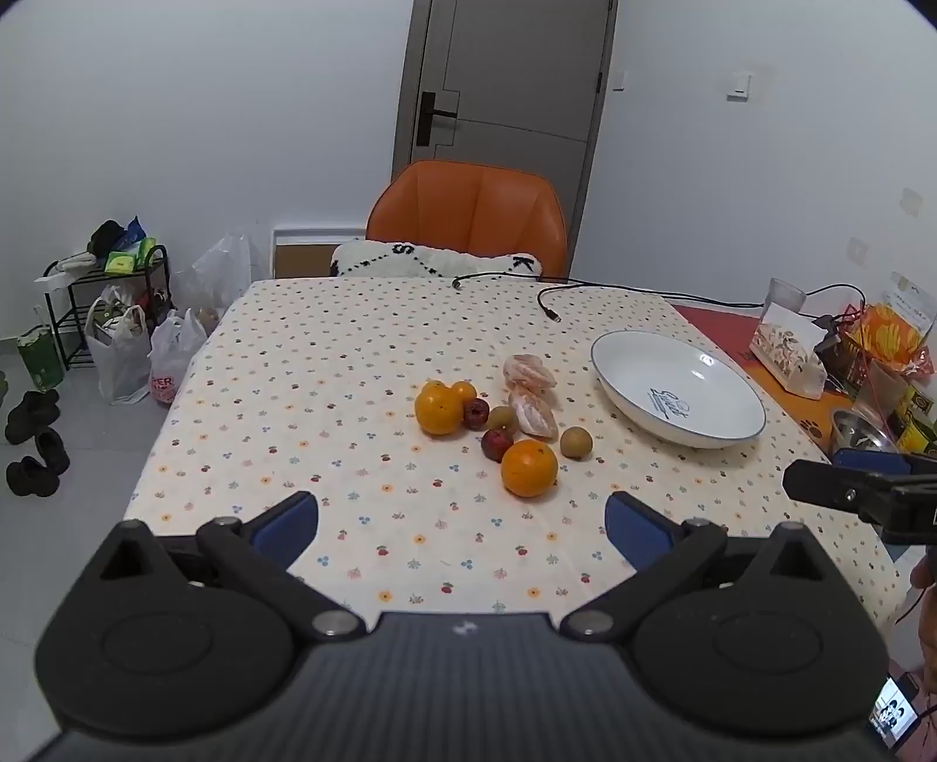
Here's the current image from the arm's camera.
Depth of the rack located at x=147, y=268 from the viewer? 136.0 cm.
Can I get the width of the orange located at x=528, y=464? 4.1 cm.
Tell me how far into the scene the brown round fruit located at x=577, y=440 sits, measured from the camera. 34.7 cm.
Which of the orange located at x=528, y=464 and the white plate located at x=678, y=393 is the camera farther from? The white plate.
How far does the white plate located at x=678, y=393 sit from the rack located at x=147, y=268? 183.3 cm.
